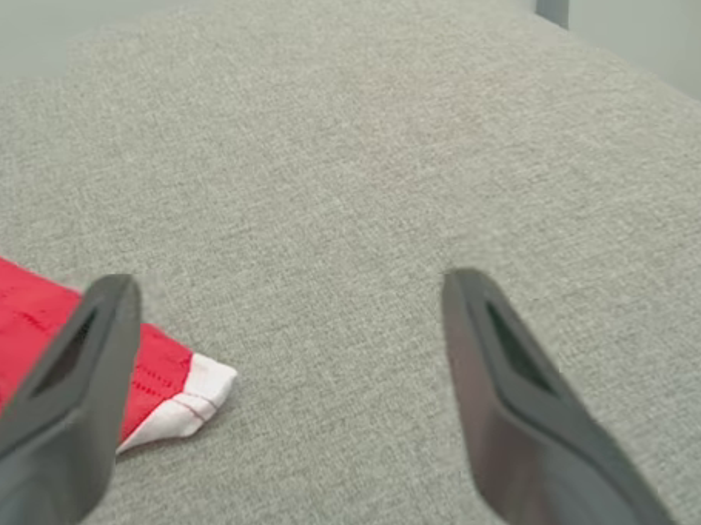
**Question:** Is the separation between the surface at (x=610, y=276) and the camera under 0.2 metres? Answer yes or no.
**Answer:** No.

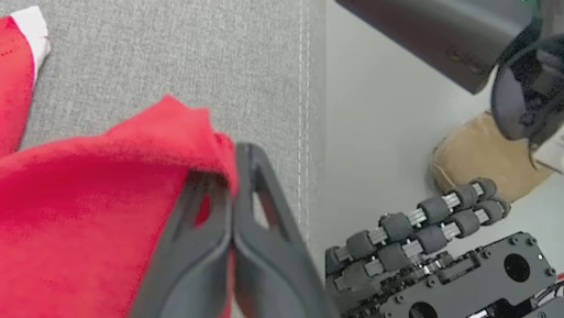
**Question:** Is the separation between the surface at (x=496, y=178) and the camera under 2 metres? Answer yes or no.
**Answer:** Yes.

